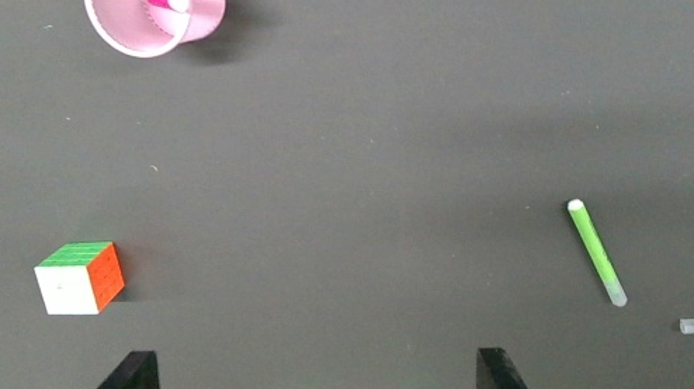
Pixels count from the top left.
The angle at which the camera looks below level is 67°.
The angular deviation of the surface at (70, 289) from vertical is 89°.
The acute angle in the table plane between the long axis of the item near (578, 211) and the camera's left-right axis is 60°.
